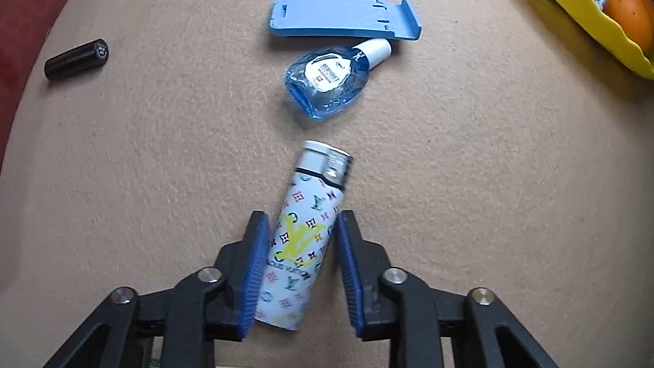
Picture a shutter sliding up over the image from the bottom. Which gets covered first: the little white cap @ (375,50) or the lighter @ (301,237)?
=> the lighter
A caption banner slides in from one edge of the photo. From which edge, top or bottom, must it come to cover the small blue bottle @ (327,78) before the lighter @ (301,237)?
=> top
